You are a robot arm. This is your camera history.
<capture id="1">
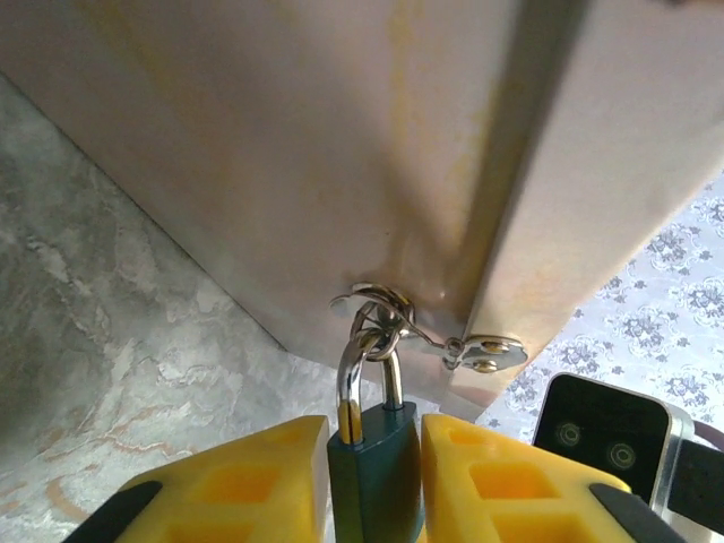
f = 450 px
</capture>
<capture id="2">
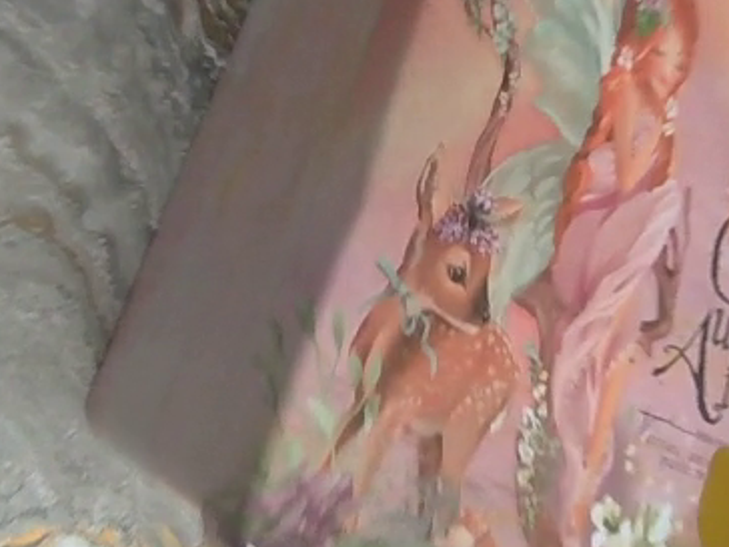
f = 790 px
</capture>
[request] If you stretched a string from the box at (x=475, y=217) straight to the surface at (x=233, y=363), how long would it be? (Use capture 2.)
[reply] Close to 0.057 meters.
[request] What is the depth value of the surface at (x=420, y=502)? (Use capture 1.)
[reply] Approximately 0.095 meters.
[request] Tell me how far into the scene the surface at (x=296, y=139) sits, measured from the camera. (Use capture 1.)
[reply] I'd estimate 0.061 meters.
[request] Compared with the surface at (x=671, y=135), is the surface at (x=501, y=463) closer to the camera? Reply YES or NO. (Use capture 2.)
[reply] YES
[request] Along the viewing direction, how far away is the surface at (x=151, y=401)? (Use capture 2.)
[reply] 0.176 meters or so.
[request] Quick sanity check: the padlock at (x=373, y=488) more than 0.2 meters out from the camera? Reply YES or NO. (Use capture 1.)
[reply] NO
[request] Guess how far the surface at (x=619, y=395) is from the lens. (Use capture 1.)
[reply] About 0.150 meters from the camera.
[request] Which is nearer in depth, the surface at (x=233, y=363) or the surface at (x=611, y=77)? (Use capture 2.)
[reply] Should be the surface at (x=233, y=363).
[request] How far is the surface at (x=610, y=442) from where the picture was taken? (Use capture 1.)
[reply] Roughly 0.147 meters from the viewpoint.
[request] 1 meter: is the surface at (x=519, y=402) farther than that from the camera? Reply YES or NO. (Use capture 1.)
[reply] NO
